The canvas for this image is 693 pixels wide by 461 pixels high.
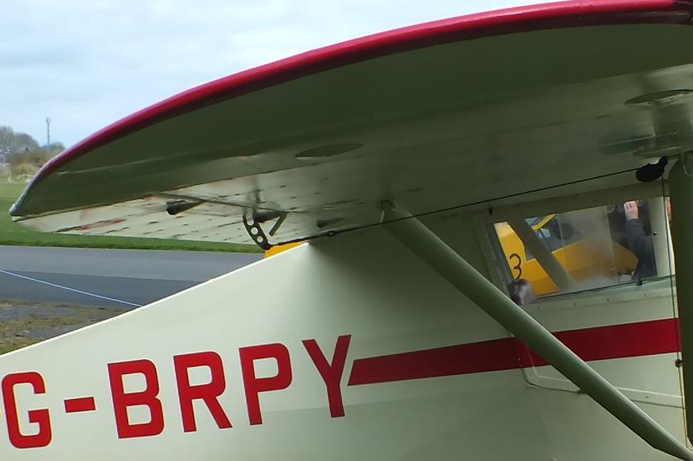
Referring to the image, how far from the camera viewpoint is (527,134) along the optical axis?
11.3ft

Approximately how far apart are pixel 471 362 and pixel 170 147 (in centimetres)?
216

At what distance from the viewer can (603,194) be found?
14.6 feet

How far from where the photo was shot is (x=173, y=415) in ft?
16.0

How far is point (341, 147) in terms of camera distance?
3.25 m

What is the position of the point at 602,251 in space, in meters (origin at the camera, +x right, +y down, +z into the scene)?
(1.06, 0.09, 4.57)

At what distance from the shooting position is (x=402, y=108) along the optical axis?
2889mm

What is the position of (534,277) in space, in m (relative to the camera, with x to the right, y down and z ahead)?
(0.79, 0.20, 4.63)

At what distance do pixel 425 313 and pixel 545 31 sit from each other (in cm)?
239

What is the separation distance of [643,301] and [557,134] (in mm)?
1325

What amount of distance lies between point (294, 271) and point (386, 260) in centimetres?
43

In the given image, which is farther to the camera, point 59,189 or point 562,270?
point 562,270

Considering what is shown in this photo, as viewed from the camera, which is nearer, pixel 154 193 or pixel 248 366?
pixel 154 193

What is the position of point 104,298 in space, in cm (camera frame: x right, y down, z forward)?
(-351, 100, 1592)

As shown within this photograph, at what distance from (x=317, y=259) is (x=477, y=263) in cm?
72

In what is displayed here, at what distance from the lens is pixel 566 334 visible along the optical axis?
4.56m

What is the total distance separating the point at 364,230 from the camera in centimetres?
465

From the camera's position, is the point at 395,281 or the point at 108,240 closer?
the point at 395,281

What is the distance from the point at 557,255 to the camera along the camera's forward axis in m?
4.59

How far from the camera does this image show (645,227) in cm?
455

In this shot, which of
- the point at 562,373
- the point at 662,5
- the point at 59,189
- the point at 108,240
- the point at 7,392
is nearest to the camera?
the point at 662,5

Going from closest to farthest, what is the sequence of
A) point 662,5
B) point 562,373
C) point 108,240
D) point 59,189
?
1. point 662,5
2. point 59,189
3. point 562,373
4. point 108,240

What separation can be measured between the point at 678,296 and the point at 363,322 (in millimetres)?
1340
